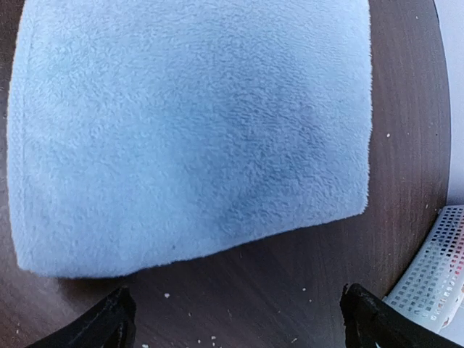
For the fingers to line up with the blue towel located at column 183, row 130, the hand should shift 2.1 cm left.
The axial distance from the jaws to the blue towel located at column 183, row 130 is 2.5 cm.
In gripper coordinates, the vertical delta from the gripper's pointing axis to the blue towel located at column 183, row 130 is 6.6 cm up.
